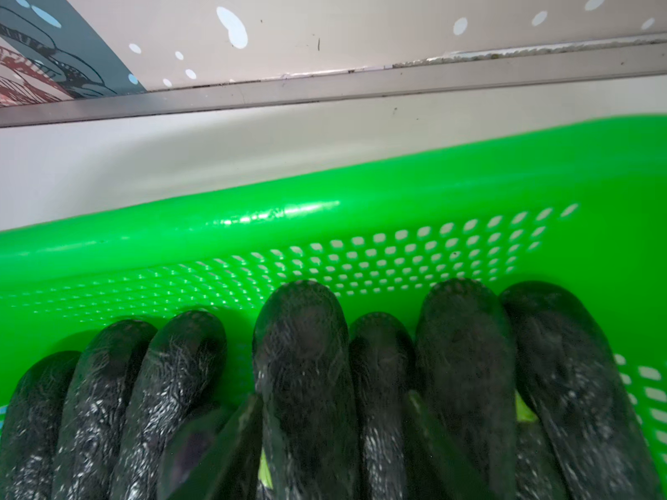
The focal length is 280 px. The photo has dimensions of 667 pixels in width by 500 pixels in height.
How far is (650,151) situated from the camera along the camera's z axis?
71mm

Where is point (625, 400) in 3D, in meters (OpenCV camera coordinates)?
(0.109, 0.053, 0.106)

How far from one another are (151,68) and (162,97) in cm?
2.2

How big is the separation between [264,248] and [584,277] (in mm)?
124

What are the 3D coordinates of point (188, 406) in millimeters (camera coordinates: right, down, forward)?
(-73, 73, 141)

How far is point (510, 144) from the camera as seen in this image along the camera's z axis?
0.077 metres

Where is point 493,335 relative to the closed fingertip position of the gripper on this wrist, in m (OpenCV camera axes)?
(0.060, -0.019, 0.011)

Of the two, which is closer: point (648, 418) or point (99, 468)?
point (648, 418)

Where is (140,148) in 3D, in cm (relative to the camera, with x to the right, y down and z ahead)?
(-15.9, -7.8, 23.0)

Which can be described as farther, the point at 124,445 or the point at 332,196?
the point at 124,445

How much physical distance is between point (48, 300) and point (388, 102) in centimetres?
23.0

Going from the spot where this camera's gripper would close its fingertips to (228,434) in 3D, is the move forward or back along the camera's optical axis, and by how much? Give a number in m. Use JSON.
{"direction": "back", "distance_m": 0.021}

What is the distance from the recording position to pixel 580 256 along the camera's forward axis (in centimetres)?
10.5

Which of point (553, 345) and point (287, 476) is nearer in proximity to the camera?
point (287, 476)

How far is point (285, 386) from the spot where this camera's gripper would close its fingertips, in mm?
18

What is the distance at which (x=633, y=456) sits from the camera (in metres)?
0.103

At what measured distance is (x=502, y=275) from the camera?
0.121m

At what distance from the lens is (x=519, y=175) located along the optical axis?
0.250 ft

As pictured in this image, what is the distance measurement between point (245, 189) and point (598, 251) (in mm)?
123

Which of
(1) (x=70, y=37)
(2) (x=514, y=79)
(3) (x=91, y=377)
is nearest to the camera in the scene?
(3) (x=91, y=377)

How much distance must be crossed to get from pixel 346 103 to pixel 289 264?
0.150m

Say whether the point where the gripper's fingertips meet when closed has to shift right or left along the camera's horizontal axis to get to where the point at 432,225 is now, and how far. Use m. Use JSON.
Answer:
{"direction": "right", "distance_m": 0.031}

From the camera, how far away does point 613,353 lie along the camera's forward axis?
11.3 cm

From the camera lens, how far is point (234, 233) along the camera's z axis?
89 millimetres

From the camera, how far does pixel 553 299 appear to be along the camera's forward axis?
0.117 metres

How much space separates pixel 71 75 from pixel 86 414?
0.282m

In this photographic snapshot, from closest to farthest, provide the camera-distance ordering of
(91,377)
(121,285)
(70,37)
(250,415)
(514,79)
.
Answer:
(250,415)
(121,285)
(91,377)
(514,79)
(70,37)
